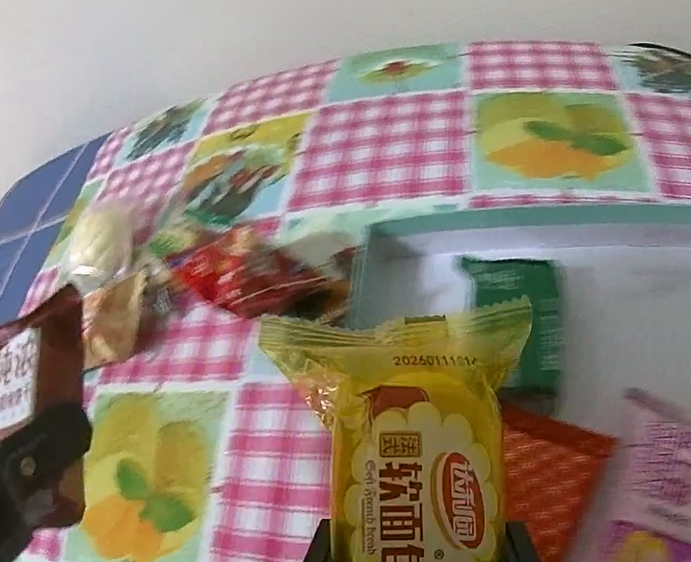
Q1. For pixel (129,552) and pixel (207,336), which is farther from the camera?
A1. pixel (207,336)

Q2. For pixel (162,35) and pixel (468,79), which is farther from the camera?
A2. pixel (162,35)

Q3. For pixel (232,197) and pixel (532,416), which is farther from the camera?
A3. pixel (232,197)

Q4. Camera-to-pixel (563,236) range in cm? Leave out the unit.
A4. 24.3

